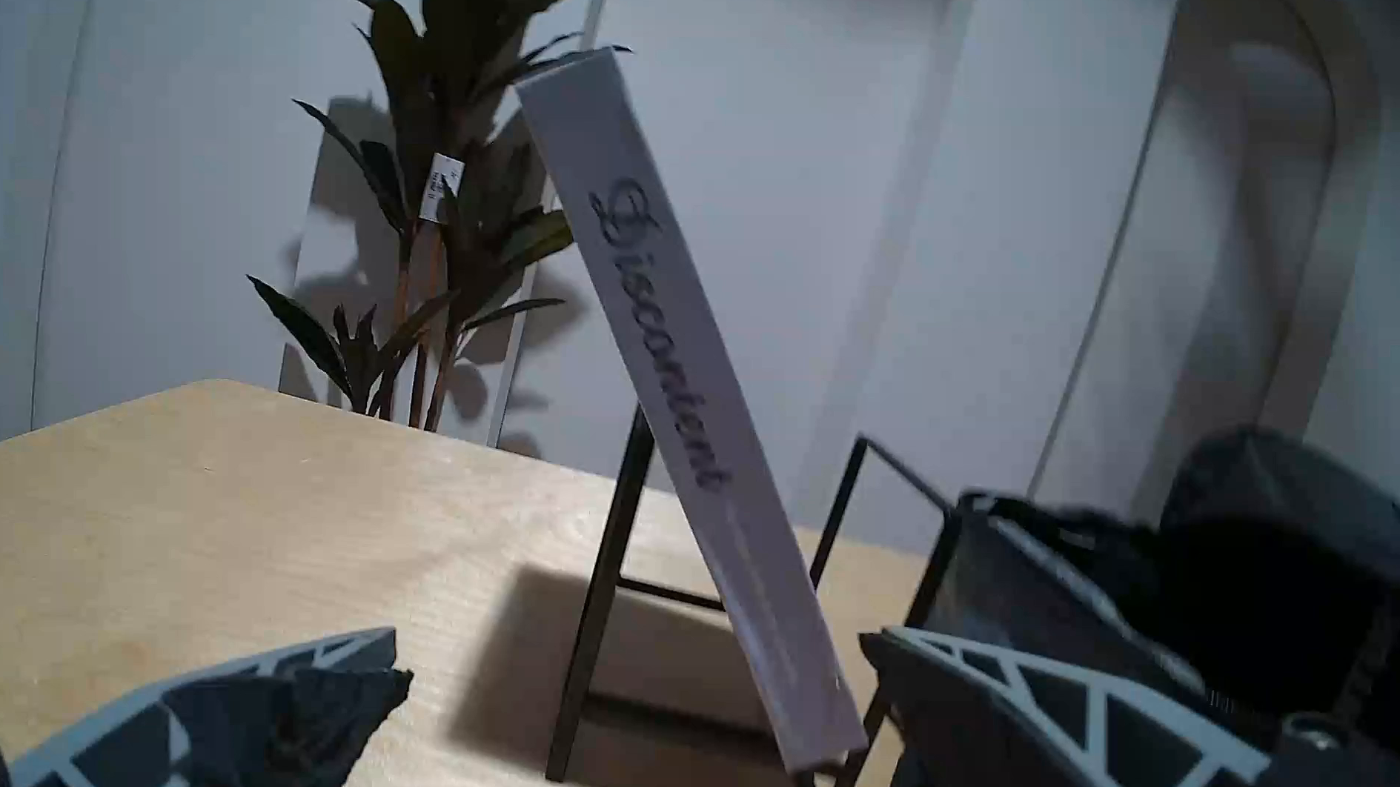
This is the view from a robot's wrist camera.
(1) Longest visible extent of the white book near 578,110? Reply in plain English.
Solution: Around 0.235 m, longest side.
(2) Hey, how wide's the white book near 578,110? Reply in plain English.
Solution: Just about 0.030 m.
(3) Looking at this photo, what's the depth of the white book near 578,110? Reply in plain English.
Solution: The camera is 0.197 m from the white book near 578,110.
